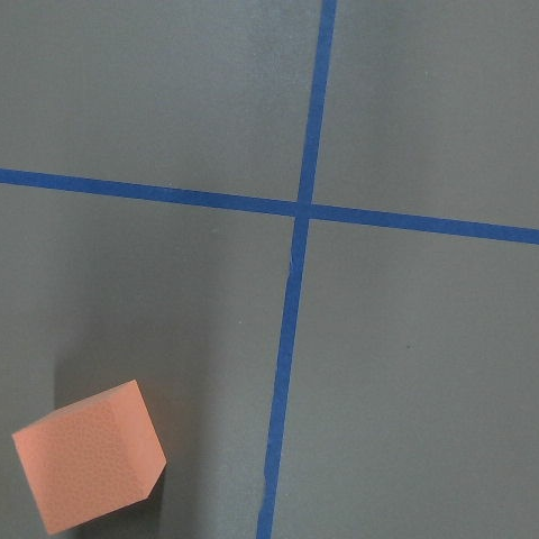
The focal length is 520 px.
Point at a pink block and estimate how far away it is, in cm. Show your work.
Position in the image: (91, 457)
Edge pixels: (28, 482), (156, 433)
Size in pixels = sqrt((156 - 28)**2 + (482 - 433)**2) = 137 px
Physical size ~ 8.1 cm
Depth = focal length * physical size / size in pixels = 520 * 8.1 / 137 = 30.7 cm
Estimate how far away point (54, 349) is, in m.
0.356
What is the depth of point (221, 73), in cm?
35.9
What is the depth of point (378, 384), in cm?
35.1
